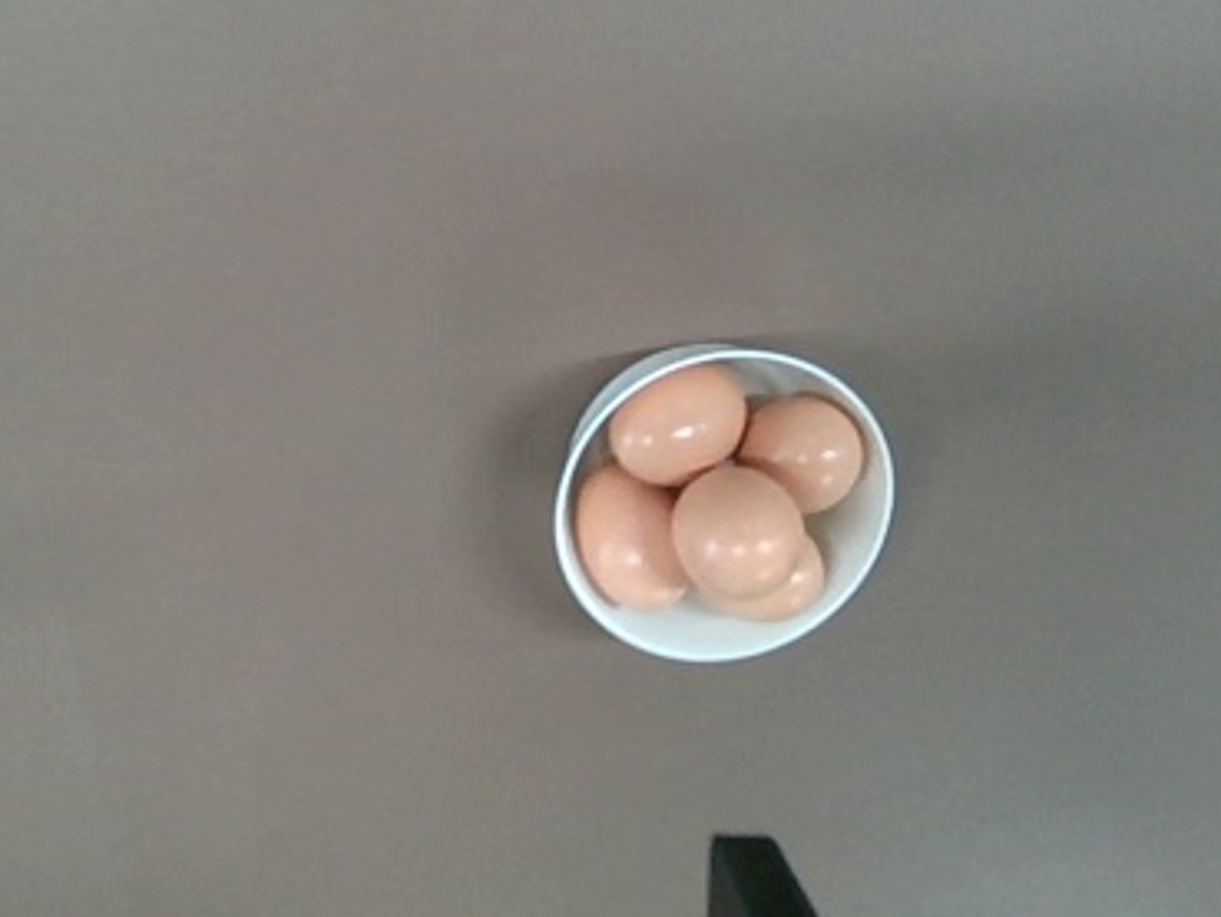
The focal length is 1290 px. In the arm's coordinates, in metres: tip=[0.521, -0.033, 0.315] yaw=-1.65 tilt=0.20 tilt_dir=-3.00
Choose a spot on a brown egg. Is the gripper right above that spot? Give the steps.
Brown egg: at (679, 425)
Going straight down, the gripper lands at: (350, 295)
Offset right in the image: about 0.112 m
Offset up in the image: about -0.038 m
Image right, in the arm's axes = (cos(yaw), sin(yaw)) = (cos(-1.65), sin(-1.65)) = (-0.079, -0.997)
Image up, in the arm's axes = (-sin(yaw), cos(yaw)) = (0.997, -0.079)
Move = offset right * image right + offset up * image up = 0.112 * (-0.079, -0.997) + (-0.038) * (0.997, -0.079) = (-0.047, -0.109) m
New position = tip + move = (0.521, -0.033) + (-0.047, -0.109) = (0.474, -0.142) m
Length of the move = sqrt((-0.047)^2 + (-0.109)^2) = 0.119 m
Lined up (within 0.02 m)? 0.119 >= 0.02, so no
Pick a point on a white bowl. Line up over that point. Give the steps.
White bowl: at (852, 531)
Going straight down, the gripper lands at: (350, 295)
Offset right in the image: about 0.180 m
Offset up in the image: about -0.084 m
Image right, in the arm's axes = (cos(yaw), sin(yaw)) = (cos(-1.65), sin(-1.65)) = (-0.079, -0.997)
Image up, in the arm's axes = (-sin(yaw), cos(yaw)) = (0.997, -0.079)
Move = offset right * image right + offset up * image up = 0.180 * (-0.079, -0.997) + (-0.084) * (0.997, -0.079) = (-0.098, -0.173) m
New position = tip + move = (0.521, -0.033) + (-0.098, -0.173) = (0.423, -0.206) m
Length of the move = sqrt((-0.098)^2 + (-0.173)^2) = 0.199 m
Already lined up (within 0.02 m)? 0.199 >= 0.02, so no
